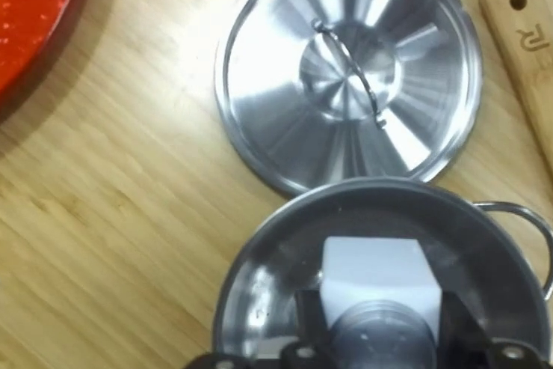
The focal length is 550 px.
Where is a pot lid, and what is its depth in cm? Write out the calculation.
Pixel: (347, 90)
Edges: (214, 93), (481, 93)
Span in the image = 481 - 214 = 267 px
Real span ≈ 12.2 cm
Distance = focal length · real span / span in the image = 550 · 12.2 / 267 = 25.1 cm
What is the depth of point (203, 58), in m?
0.26
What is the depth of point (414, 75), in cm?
25.0
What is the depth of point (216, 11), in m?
0.26
